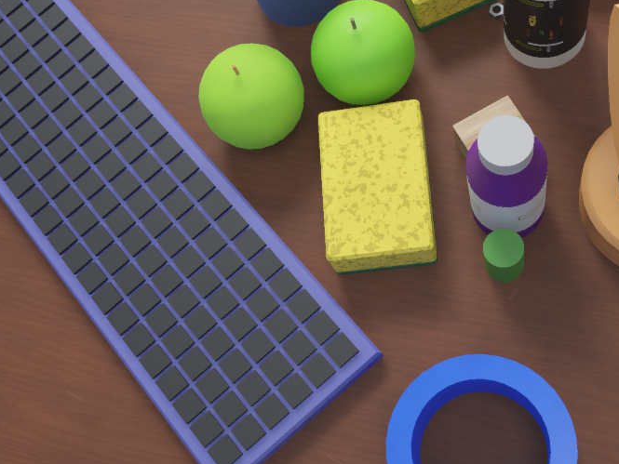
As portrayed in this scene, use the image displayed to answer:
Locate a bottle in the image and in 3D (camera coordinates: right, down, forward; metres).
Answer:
[507, 177], at (0.109, -0.030, 0.498)

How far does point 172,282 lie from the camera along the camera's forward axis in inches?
23.69

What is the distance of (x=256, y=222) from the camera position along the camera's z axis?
606 mm

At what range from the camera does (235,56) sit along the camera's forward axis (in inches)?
23.30

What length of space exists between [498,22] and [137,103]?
26.1 cm

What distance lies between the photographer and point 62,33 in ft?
2.247

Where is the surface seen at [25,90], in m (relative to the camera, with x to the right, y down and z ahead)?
(-0.208, -0.104, 0.676)

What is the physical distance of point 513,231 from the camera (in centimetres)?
54.5

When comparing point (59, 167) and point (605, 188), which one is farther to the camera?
point (59, 167)

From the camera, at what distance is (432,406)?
533mm

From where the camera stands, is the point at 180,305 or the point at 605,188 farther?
the point at 180,305

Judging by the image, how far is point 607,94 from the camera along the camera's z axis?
59.5 centimetres

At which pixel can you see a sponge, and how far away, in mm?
[376, 188], 572 mm

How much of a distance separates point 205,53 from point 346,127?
0.145 metres

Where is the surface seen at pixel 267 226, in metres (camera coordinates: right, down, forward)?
(-0.028, -0.004, 0.604)

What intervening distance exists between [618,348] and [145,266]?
30.7 cm

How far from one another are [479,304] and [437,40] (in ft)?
0.631

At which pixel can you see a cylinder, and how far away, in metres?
(504, 255), 0.541 metres

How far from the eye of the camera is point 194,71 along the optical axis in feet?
2.198

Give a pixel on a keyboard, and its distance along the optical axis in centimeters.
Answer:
(142,228), 62.2 centimeters

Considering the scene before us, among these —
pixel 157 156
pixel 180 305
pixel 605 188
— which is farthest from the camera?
pixel 157 156
